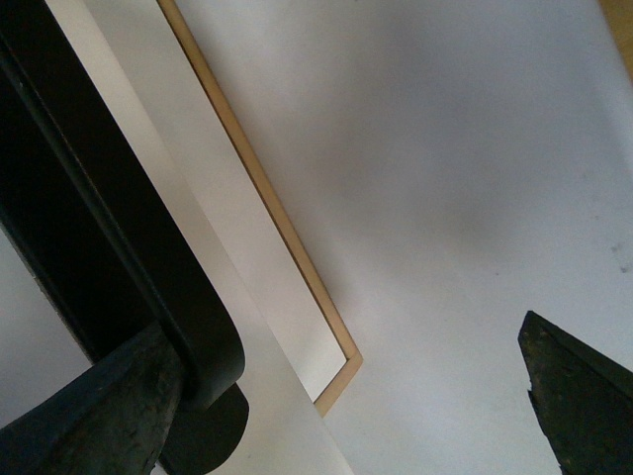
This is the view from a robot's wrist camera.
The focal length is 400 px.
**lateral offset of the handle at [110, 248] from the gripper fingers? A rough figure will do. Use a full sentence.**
Relative to the jaws, the side-to-side position of the handle at [110, 248] is 2 inches left.

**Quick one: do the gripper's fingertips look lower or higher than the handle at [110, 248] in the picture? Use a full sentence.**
In the picture, the gripper's fingertips appear lower than the handle at [110, 248].

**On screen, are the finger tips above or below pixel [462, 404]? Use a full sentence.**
The finger tips appear above pixel [462, 404] in the photo.

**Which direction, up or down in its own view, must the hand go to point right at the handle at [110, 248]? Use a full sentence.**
Aiming the end effector at the handle at [110, 248] requires, in the camera image, a move up.

